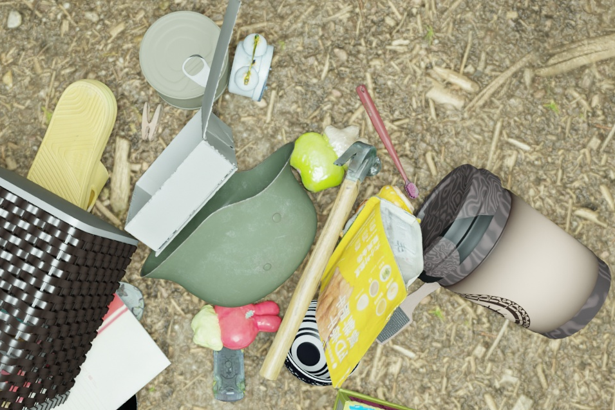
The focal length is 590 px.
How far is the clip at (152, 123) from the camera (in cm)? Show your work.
Opposite edges: (157, 105), (151, 141)
True size parallel to the image plane ≈ 5.5 cm
Size in the image = √((157 - 151)² + (141 - 105)²) = 36 px
Depth = focal length × true size / size in the image = 590 × 5.5 / 36 = 90.1 cm
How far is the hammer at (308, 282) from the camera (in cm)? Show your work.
Opposite edges: (373, 146), (260, 373)
True size parallel to the image plane ≈ 33.0 cm
Size in the image = √((373 - 260)² + (373 - 146)²) = 254 px
Depth = focal length × true size / size in the image = 590 × 33.0 / 254 = 76.7 cm
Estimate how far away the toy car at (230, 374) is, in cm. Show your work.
Opposite edges: (227, 348), (226, 401)
True size parallel to the image plane ≈ 8.0 cm
Size in the image = √((227 - 226)² + (401 - 348)²) = 53 px
Depth = focal length × true size / size in the image = 590 × 8.0 / 53 = 89.1 cm
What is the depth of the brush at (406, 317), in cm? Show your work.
Opposite edges: (430, 282), (380, 344)
True size parallel to the image plane ≈ 11.7 cm
Size in the image = √((430 - 380)² + (344 - 282)²) = 80 px
Depth = focal length × true size / size in the image = 590 × 11.7 / 80 = 86.3 cm
